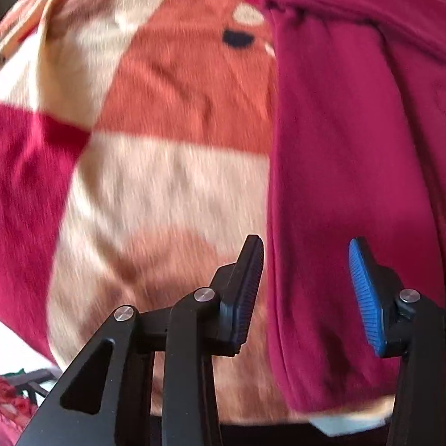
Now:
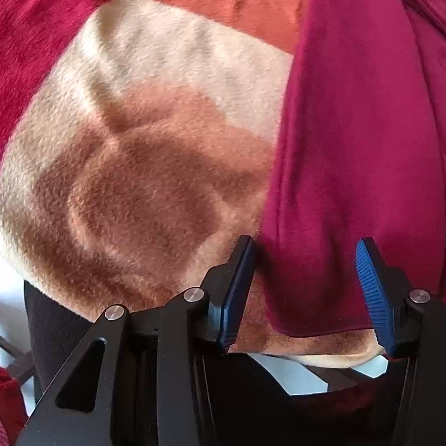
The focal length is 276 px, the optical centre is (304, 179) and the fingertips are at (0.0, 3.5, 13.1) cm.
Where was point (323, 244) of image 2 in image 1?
[323, 345]
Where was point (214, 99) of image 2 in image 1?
[203, 231]
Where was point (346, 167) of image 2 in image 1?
[338, 266]
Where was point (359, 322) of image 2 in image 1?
[369, 393]
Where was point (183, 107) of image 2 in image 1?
[177, 246]
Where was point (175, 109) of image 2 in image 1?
[171, 251]
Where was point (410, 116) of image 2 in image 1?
[400, 194]
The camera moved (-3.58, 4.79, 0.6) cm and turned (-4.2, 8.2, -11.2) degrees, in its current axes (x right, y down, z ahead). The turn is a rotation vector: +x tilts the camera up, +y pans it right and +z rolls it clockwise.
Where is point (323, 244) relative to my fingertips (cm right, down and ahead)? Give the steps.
Same point in image 1: (323, 345)
Lens distortion: too large to triangulate
Depth ~ 13.5 cm
Right of the camera = (x - centre x) * depth / focal length = (323 - 304) * 13.5 / 276 = 0.9 cm
Down from the camera = (y - centre y) * depth / focal length = (244 - 179) * 13.5 / 276 = 3.2 cm
From the fingertips = (right, down, depth) - fingertips = (0.9, 3.2, 13.5) - (0.0, 3.5, 13.1) = (0.9, -0.3, 0.4) cm
Between the fingers? yes
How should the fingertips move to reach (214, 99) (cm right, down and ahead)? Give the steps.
Same point in image 1: (203, 231)
Lens distortion: too large to triangulate
Depth ~ 13.3 cm
Right of the camera ~ -4.6 cm
Down from the camera ~ -4.2 cm
From the fingertips = (right, down, depth) - fingertips = (-4.6, -4.2, 13.3) - (0.0, 3.5, 13.1) = (-4.6, -7.7, 0.2) cm
Between the fingers? no
